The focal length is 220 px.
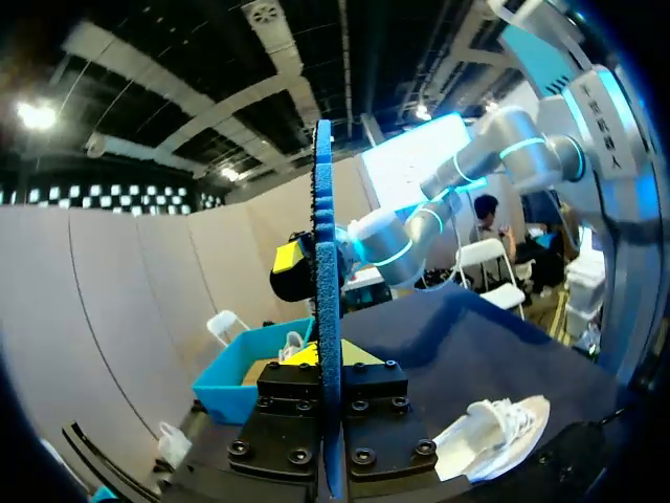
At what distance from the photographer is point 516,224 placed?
193.0 cm

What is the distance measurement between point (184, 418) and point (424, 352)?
1.98 m

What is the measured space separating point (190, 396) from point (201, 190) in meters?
5.71

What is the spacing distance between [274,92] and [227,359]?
4636mm

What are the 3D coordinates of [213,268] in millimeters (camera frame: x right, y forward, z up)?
(-1394, 2309, -141)

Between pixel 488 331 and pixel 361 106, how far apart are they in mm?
5670

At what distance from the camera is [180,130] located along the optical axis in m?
3.21

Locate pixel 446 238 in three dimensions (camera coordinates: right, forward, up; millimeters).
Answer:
(1167, 2063, 188)

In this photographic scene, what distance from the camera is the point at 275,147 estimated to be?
5.35 metres

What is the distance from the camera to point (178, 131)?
3.19 metres

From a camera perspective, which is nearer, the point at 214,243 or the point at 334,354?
the point at 334,354

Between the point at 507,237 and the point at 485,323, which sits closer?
the point at 485,323

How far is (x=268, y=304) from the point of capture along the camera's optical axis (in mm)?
2775

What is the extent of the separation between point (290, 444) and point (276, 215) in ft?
8.97

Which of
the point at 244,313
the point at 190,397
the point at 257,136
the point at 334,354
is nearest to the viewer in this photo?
the point at 334,354

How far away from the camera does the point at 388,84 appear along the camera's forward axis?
152.79 inches

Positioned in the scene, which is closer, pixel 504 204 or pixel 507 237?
pixel 507 237

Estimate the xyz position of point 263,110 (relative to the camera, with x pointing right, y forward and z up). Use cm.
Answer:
(-153.6, 394.2, 322.1)

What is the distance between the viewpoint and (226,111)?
133.93 inches

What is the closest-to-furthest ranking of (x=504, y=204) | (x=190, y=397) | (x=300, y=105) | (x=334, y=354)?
(x=334, y=354) < (x=190, y=397) < (x=504, y=204) < (x=300, y=105)

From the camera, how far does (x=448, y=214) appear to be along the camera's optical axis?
1.844 ft

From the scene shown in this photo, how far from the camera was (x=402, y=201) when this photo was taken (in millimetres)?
1930

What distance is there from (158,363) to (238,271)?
1.50 meters
